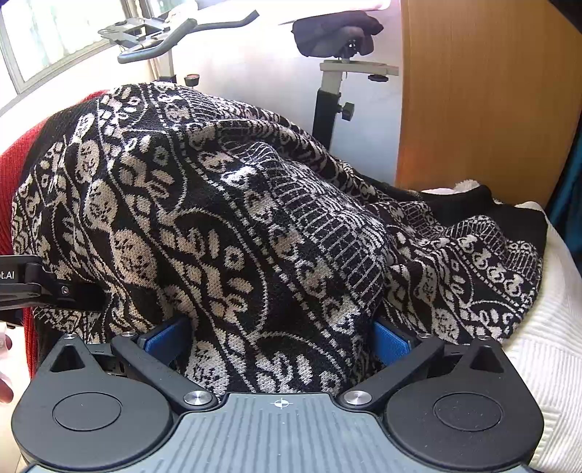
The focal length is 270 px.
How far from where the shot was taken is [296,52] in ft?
2.778

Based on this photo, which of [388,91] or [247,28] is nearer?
[388,91]

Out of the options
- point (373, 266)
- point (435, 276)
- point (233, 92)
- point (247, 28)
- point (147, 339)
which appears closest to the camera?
point (147, 339)

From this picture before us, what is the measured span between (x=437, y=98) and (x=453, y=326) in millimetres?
339

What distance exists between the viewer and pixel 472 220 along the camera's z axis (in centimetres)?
22.7

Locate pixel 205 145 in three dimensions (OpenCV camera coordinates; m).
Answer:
(-0.045, -0.067, 0.157)

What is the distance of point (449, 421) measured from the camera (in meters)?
0.042

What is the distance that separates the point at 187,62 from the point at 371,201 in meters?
1.239

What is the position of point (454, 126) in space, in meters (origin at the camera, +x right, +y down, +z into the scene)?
(0.279, -0.202, 0.332)

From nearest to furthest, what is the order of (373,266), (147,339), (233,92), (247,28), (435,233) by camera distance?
(147,339) → (373,266) → (435,233) → (247,28) → (233,92)

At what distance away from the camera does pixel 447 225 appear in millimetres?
263

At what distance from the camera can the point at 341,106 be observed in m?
0.671

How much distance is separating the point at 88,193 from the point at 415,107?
0.437 meters

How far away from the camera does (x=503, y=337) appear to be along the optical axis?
15.1 cm

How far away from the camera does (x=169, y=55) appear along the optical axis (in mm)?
693

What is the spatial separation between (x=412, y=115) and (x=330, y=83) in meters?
0.361

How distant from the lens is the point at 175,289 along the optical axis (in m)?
0.130

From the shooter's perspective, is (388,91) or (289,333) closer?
(289,333)

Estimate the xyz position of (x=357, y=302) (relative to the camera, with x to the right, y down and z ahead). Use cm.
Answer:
(4.2, 2.6, 13.8)

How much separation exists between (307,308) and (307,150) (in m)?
0.154

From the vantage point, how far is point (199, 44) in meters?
0.942

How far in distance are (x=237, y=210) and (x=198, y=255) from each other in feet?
0.099

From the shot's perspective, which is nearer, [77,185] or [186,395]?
[186,395]
